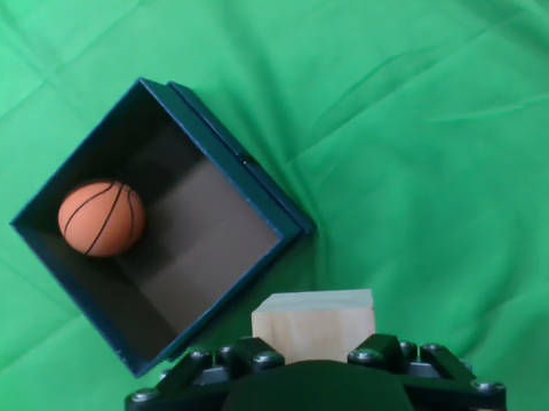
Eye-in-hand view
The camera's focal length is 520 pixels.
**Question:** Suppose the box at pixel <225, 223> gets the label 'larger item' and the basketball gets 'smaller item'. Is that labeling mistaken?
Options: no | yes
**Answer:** no

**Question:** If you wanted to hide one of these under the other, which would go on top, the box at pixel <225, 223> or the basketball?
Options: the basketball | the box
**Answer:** the box

